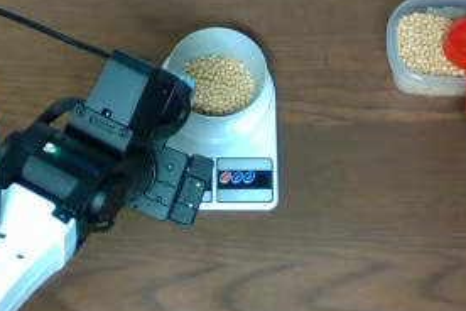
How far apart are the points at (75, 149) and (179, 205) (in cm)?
19.9
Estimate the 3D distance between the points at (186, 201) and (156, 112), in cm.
13.7
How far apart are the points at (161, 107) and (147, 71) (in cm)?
4.2
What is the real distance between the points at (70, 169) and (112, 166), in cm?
2.9
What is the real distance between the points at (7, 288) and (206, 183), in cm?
27.6
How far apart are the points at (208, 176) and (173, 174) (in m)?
0.038
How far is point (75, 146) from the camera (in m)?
0.530
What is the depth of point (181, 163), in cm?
68.3
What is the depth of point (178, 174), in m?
0.684
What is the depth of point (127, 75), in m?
0.563
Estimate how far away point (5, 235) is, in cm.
48.3
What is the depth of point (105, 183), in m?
0.528
